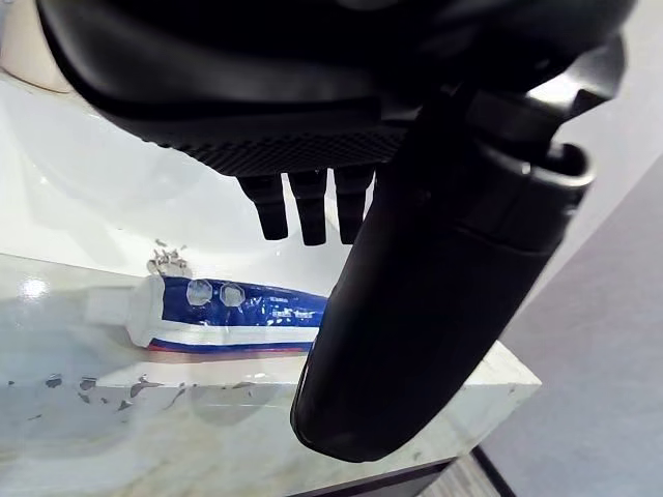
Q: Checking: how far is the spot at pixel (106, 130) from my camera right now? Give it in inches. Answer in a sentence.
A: I'd say 16.1 in.
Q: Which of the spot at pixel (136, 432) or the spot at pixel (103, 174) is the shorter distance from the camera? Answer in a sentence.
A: The nearer one is the spot at pixel (136, 432).
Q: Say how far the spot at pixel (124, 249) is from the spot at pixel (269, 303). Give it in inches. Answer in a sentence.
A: That's roughly 12.1 in.
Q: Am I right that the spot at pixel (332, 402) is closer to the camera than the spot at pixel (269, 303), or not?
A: yes
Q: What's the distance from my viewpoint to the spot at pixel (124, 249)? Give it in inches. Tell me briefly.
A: 15.9 in.
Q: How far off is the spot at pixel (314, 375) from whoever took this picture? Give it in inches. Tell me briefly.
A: About 2.6 in from the camera.
